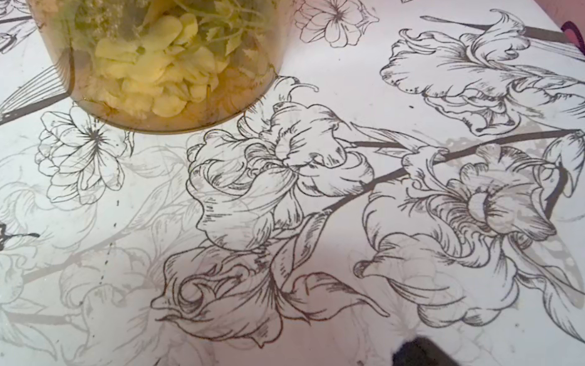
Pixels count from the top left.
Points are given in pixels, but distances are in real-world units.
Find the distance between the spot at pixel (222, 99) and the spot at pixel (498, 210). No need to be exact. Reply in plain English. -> 5 inches or so.
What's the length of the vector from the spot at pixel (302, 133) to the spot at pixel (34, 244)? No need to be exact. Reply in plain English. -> The distance is about 6 inches.
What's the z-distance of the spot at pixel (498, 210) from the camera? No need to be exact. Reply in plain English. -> 9 inches.
